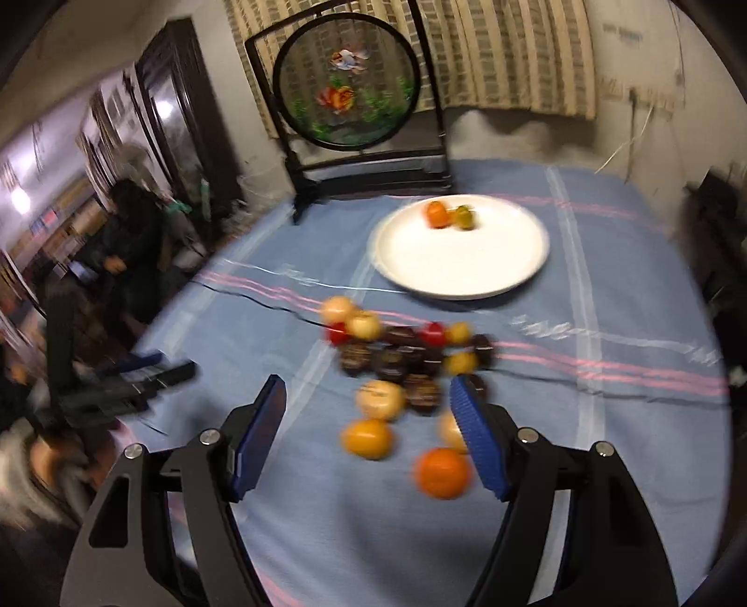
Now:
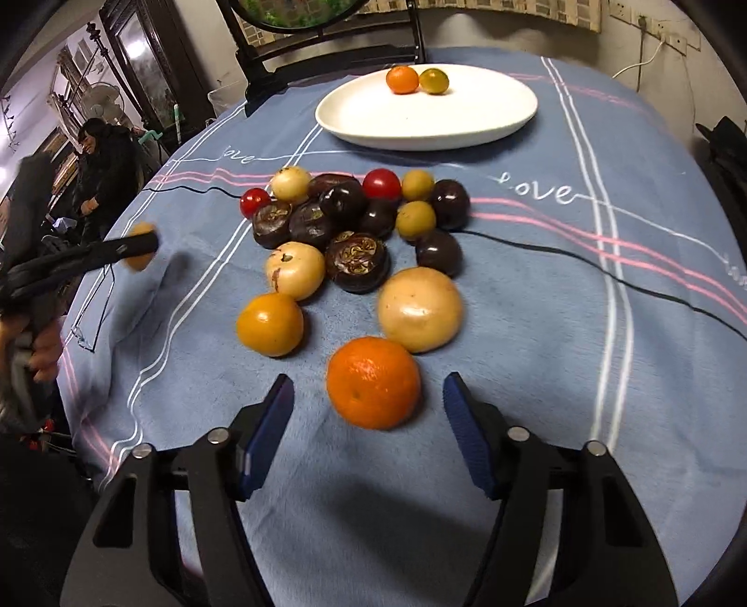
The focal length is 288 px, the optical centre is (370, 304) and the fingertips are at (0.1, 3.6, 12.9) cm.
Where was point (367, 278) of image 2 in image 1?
[432, 408]
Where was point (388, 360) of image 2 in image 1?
[452, 460]
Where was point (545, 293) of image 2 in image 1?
[545, 410]
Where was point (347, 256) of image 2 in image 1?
[419, 393]
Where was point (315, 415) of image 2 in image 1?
[406, 494]
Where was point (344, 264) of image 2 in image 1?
[417, 400]
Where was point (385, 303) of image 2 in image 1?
[445, 424]
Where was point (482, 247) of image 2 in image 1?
[503, 381]
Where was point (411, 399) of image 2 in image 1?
[466, 480]
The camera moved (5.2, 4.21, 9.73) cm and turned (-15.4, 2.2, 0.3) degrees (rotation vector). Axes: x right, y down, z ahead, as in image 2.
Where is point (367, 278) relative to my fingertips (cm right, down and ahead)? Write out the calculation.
Same point in image 1: (432, 408)
Lens distortion: too large to triangulate
Depth by eye ≈ 17.2 cm
Right of the camera = (x − centre x) × depth ÷ focal length = (367 − 370) × 17.2 ÷ 288 = -0.2 cm
Down from the camera = (y − centre y) × depth ÷ focal length = (278 − 304) × 17.2 ÷ 288 = -1.6 cm
Offset = (right, down, depth) − fingertips = (-0.2, -1.6, 17.2) − (0.1, 3.6, 12.9) = (-0.3, -5.2, 4.3) cm
Would the fingertips close on that exact spot? no
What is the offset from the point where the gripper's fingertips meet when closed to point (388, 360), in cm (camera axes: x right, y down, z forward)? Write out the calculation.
Same point in image 1: (452, 460)
Lens distortion: too large to triangulate
Depth by eye ≈ 12.3 cm
Right of the camera = (x − centre x) × depth ÷ focal length = (388 − 370) × 12.3 ÷ 288 = 0.8 cm
Down from the camera = (y − centre y) × depth ÷ focal length = (360 − 304) × 12.3 ÷ 288 = 2.4 cm
Offset = (right, down, depth) − fingertips = (0.8, 2.4, 12.3) − (0.1, 3.6, 12.9) = (0.7, -1.2, -0.6) cm
Would the fingertips close on that exact spot? maybe
